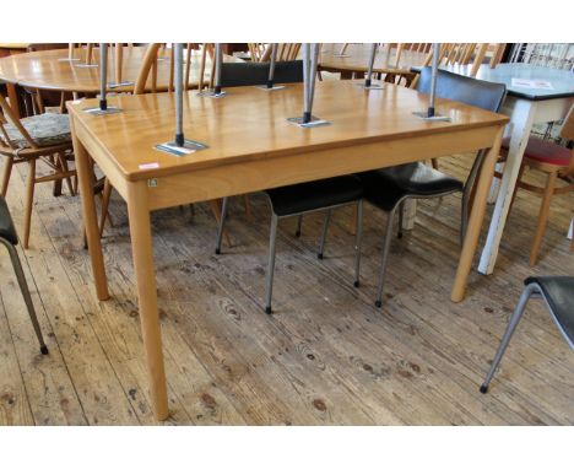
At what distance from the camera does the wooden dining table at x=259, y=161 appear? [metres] 2.28 m from the camera.
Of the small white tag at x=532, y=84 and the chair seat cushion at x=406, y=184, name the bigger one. It's the chair seat cushion.
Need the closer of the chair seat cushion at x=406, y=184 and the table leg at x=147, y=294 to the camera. the table leg
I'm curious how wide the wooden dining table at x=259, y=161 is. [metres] Probably around 1.43 m.
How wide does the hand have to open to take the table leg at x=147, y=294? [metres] 0.05 m
